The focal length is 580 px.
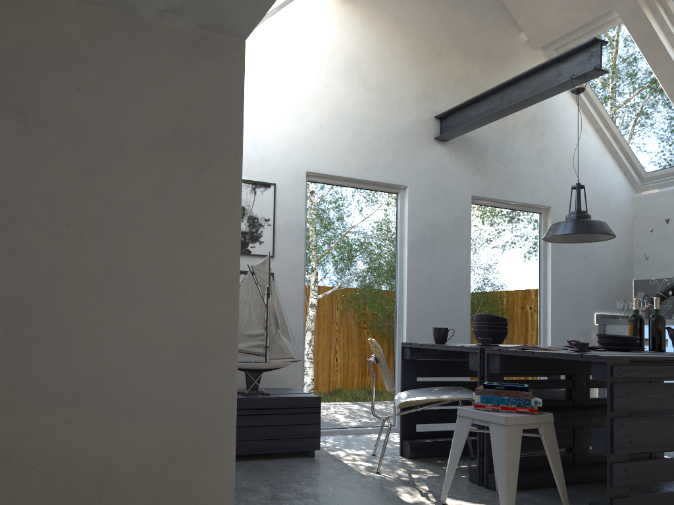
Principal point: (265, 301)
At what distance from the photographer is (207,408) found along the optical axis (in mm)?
2411

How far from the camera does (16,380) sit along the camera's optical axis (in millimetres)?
2141

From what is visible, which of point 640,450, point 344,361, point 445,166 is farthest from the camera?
point 445,166

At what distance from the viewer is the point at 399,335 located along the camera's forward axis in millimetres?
4980

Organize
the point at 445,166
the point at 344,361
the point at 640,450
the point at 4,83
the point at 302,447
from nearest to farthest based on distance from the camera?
1. the point at 4,83
2. the point at 640,450
3. the point at 302,447
4. the point at 344,361
5. the point at 445,166

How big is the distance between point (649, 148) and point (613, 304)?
1.60 meters

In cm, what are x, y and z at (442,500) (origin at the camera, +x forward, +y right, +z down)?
(291, 88, 101)

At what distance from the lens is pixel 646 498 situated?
2620 millimetres

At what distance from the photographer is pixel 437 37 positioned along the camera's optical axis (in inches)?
203

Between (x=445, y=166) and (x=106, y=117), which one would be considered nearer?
(x=106, y=117)

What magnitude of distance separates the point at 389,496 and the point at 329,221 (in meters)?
2.44

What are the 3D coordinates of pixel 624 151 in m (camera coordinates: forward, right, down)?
(5.92, 3.70, -1.54)

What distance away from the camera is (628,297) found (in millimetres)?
5990

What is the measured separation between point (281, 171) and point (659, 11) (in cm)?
340

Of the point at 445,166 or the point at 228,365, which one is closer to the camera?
the point at 228,365

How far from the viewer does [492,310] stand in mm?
5399

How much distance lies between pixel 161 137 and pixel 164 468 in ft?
4.45

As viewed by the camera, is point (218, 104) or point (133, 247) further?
point (218, 104)

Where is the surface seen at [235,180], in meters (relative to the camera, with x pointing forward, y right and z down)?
(2.49, -0.13, -0.52)

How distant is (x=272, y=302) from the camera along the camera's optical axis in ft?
13.1

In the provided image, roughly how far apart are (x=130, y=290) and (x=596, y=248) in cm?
528

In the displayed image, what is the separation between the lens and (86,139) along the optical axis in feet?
7.41

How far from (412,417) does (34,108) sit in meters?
3.06
